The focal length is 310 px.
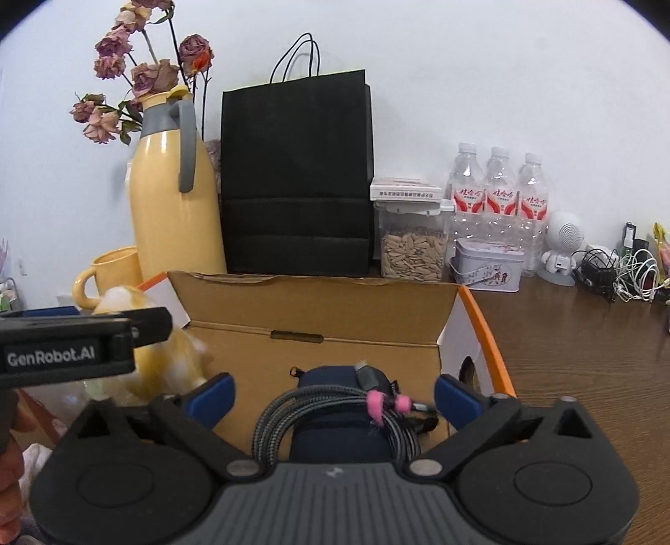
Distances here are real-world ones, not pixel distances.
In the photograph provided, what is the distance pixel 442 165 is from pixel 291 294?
0.38 metres

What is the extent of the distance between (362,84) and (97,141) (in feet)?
1.47

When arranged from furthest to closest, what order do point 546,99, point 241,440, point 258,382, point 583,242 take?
point 583,242 > point 546,99 > point 258,382 > point 241,440

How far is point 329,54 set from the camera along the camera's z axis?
1.442 feet

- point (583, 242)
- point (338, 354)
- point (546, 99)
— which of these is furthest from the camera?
point (583, 242)

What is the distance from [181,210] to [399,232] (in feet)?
1.02

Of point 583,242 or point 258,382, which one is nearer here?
point 258,382

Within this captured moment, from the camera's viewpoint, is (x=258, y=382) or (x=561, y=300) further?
(x=561, y=300)

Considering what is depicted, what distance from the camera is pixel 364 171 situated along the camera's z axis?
0.42 metres

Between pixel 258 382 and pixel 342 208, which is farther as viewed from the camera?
pixel 342 208

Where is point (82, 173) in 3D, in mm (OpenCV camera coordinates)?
(-763, -388, 641)

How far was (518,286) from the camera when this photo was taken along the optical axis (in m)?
0.45

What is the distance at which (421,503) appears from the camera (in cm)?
4.5

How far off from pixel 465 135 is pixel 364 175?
0.728 feet

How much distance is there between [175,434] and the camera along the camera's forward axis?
0.07 metres

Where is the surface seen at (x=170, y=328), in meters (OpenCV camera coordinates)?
(-0.090, 0.014, 0.153)

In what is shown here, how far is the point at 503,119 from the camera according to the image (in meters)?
0.43

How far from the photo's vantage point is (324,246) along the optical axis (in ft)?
1.58

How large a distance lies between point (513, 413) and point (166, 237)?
427 millimetres

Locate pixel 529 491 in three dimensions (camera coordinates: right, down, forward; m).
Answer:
(0.037, 0.035, 0.042)

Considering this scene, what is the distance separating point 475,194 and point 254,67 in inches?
19.08

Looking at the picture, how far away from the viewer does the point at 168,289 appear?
0.33 m

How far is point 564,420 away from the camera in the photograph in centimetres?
7.0
